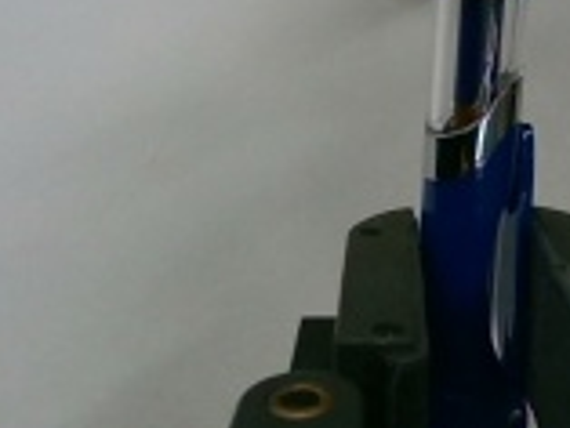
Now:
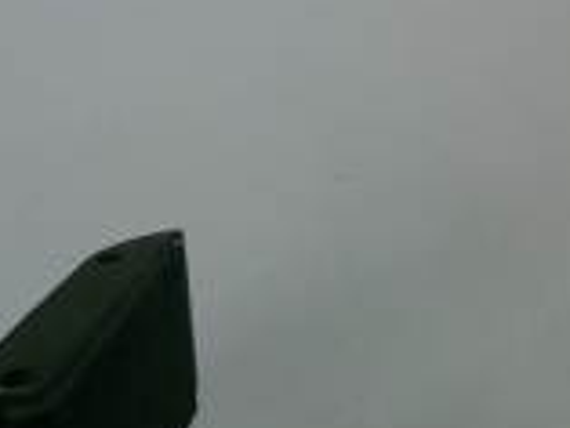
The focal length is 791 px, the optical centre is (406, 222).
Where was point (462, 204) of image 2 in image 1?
out of view
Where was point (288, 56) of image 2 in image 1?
out of view
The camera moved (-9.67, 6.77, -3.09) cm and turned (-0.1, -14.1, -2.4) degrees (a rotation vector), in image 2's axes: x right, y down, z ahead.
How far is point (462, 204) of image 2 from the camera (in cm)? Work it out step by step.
Match in image 1: out of view, so can't triangulate
Depth ≈ 19.1 cm
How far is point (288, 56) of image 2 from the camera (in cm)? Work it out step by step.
Match in image 1: out of view, so can't triangulate
Depth ≈ 23.4 cm
